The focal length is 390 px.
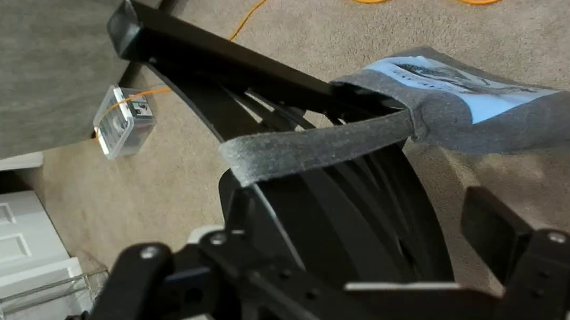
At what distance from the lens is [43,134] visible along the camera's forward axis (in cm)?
182.5

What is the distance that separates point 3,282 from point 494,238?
290.3cm

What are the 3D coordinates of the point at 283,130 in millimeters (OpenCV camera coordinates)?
(-1, -20, 262)

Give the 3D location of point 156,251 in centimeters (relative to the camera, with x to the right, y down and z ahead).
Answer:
(-3.5, 2.5, 10.6)

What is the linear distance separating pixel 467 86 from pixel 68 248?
2860 mm

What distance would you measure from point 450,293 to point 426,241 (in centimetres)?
49.6

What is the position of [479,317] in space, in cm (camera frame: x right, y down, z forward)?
(4.4, 3.5, 8.6)

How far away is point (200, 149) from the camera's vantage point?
5.287ft

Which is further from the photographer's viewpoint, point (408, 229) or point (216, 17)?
point (216, 17)

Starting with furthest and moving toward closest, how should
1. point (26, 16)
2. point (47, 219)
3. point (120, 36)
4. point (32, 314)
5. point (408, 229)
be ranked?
point (47, 219) → point (32, 314) → point (26, 16) → point (408, 229) → point (120, 36)

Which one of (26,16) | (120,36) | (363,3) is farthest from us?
(26,16)

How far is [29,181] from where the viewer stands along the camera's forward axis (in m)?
3.137

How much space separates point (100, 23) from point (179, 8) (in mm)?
326

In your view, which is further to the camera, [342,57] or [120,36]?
[342,57]

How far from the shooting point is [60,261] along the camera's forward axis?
103.72 inches

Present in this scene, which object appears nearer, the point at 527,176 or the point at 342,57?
the point at 527,176

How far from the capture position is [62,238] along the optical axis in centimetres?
273.6

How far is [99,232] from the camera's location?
2.322 meters

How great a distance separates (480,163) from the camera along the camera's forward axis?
937 millimetres

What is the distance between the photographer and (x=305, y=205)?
0.676 feet

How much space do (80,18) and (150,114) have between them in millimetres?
532

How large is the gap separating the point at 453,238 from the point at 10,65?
4.997ft

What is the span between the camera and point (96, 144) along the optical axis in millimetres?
2267
